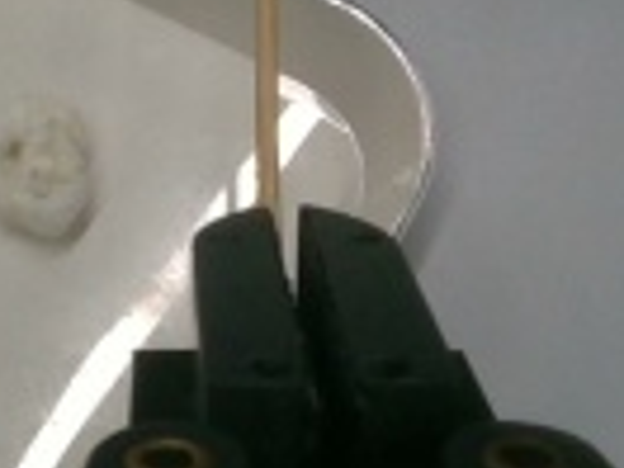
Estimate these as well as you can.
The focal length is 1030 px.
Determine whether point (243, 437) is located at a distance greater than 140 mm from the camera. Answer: no
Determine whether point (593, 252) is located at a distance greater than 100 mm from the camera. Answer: yes
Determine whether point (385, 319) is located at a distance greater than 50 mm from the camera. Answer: yes
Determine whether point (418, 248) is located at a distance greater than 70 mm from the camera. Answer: yes
